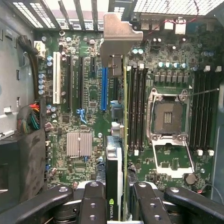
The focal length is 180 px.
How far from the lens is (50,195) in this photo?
0.091 metres

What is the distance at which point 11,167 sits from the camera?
0.663 feet

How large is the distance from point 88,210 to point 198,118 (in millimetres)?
306

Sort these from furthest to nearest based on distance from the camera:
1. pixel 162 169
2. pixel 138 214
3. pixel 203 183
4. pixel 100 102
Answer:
1. pixel 203 183
2. pixel 100 102
3. pixel 162 169
4. pixel 138 214

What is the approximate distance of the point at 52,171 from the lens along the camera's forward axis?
1.062 feet

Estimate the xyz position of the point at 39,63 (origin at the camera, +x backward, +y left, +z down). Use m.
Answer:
(-0.312, 0.125, -0.083)

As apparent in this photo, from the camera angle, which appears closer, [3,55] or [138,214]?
[138,214]

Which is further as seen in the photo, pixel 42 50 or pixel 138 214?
pixel 42 50

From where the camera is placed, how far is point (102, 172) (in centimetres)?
13.7

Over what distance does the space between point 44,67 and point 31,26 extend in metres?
0.067

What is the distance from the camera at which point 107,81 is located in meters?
0.321

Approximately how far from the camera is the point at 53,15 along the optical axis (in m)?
0.253

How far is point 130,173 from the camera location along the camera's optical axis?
0.138m

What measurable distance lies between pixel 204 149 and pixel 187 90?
109 mm

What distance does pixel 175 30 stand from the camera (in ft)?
0.962

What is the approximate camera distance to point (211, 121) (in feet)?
1.104

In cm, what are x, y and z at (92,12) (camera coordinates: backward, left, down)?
(-24.4, 2.6, -13.2)

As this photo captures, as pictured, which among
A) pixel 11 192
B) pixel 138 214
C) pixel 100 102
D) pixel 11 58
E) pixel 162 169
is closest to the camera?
pixel 138 214

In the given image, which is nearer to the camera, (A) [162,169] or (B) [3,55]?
(B) [3,55]

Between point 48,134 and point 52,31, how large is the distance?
17.8 cm

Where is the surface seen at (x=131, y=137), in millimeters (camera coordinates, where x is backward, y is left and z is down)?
(-330, -35, 46)

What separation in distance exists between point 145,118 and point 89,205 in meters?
0.259

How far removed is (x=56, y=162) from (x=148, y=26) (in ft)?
0.935
